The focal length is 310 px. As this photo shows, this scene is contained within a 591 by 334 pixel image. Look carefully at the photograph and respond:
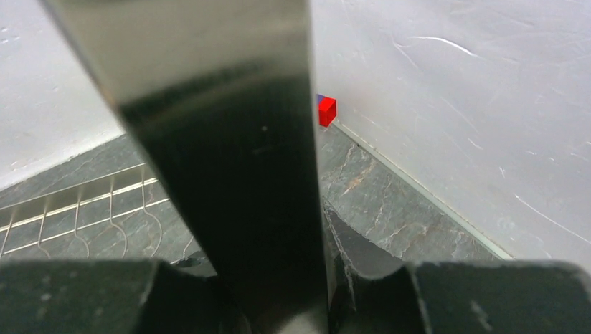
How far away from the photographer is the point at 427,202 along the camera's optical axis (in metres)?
0.372

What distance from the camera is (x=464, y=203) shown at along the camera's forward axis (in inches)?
14.61

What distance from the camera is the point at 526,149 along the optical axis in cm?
28.3

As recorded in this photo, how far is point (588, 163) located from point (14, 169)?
2.359 ft

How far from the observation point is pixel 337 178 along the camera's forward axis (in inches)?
16.13

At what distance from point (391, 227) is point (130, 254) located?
309 mm

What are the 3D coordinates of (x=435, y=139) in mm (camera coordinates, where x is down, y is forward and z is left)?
(-34, 376, -170)

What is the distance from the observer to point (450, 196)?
384 mm

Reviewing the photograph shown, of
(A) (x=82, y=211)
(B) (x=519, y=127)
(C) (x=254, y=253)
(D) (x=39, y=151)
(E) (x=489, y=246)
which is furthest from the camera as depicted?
(D) (x=39, y=151)

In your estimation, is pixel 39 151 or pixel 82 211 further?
pixel 39 151

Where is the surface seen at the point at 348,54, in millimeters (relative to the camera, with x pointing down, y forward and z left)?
(-158, 437, -74)

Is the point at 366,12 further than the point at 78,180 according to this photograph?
No

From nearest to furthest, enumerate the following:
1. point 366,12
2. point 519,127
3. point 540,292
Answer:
1. point 540,292
2. point 519,127
3. point 366,12

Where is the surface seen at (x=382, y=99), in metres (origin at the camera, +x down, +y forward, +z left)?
(-0.092, 0.423, -0.119)

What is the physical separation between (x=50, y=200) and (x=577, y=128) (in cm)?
61.0

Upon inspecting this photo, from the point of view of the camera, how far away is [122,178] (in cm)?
45.4

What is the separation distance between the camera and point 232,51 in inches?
1.62

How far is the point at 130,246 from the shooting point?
374 millimetres

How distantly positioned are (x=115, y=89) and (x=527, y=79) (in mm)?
308

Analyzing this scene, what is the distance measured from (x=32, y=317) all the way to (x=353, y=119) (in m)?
0.481

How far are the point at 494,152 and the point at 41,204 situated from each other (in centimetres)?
58.1

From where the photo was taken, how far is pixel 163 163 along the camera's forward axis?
0.046m

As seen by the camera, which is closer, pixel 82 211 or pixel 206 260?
pixel 206 260
